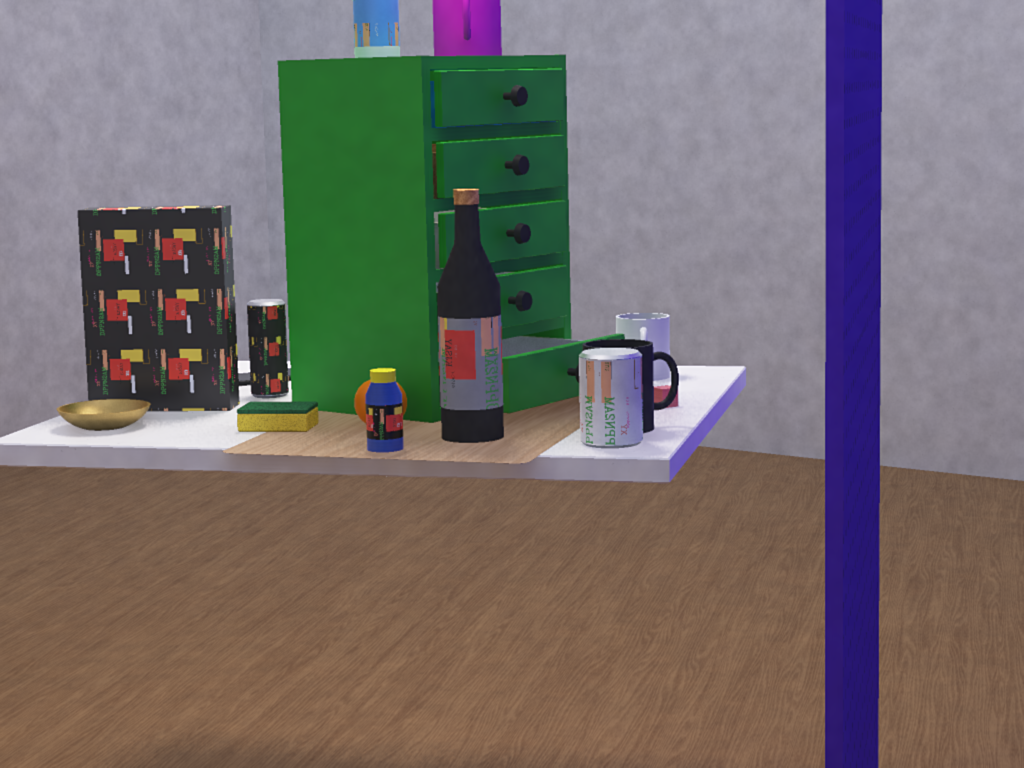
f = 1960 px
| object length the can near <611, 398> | 0.12 m |
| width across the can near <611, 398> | 0.07 m |
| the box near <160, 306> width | 0.20 m |
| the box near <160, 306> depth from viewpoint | 2.61 m |
